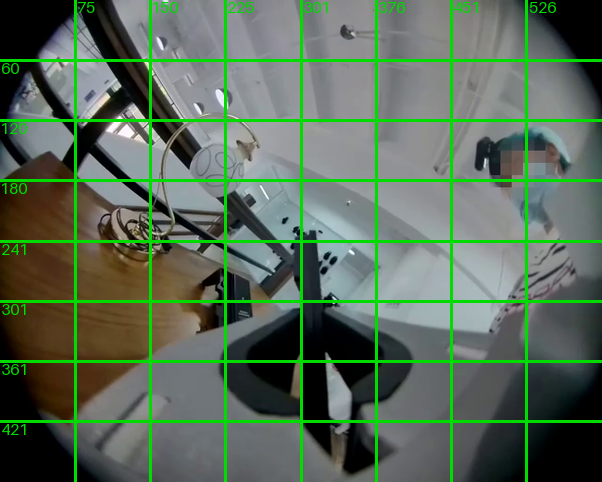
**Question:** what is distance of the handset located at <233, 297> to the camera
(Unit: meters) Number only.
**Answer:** 0.36

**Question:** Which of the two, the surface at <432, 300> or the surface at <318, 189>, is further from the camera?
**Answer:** surface at <318, 189>

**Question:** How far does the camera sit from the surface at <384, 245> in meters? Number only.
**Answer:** 3.56

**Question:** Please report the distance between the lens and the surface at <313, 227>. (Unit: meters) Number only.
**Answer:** 4.27

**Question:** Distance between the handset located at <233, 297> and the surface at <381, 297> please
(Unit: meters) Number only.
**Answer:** 3.08

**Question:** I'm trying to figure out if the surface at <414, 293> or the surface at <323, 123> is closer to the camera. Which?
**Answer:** surface at <414, 293>

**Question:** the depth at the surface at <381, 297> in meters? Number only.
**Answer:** 2.64

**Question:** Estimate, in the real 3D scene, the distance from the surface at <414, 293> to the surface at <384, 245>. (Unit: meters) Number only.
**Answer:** 2.25

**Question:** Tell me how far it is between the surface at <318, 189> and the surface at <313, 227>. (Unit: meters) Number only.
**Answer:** 1.19

